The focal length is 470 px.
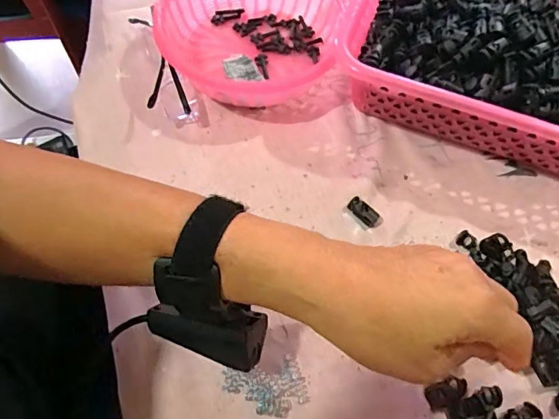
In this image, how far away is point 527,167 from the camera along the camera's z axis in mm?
400

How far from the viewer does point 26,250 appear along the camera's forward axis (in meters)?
0.25

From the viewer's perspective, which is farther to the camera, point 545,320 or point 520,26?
point 520,26

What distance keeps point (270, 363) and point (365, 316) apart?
0.12 meters

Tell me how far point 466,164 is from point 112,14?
0.37 m

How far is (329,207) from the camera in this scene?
1.235 ft

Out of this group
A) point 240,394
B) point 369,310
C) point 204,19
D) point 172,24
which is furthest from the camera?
point 204,19

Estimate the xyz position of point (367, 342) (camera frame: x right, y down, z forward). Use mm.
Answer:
(44, 66, 236)

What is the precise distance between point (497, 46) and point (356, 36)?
0.11m

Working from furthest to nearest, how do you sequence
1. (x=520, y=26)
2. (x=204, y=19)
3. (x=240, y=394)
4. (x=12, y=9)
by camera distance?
(x=12, y=9), (x=204, y=19), (x=520, y=26), (x=240, y=394)

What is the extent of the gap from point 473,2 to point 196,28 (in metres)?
0.26

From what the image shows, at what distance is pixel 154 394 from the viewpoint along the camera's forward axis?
31.4 centimetres

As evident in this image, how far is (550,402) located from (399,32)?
0.30 meters

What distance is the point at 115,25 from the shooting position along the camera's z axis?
45.2 centimetres

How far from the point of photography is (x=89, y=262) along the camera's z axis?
0.25 metres

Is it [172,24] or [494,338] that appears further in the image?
[172,24]

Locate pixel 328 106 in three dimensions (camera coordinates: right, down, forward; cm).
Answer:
(4.5, -9.5, 42.6)

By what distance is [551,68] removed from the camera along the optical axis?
356mm

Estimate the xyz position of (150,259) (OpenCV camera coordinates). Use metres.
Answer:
(-0.070, 0.026, 0.254)

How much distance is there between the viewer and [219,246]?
240 mm

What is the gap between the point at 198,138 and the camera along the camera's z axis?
0.40 meters

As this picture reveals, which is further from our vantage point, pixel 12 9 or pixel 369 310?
pixel 12 9

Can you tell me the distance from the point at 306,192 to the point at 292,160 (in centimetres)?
3.3
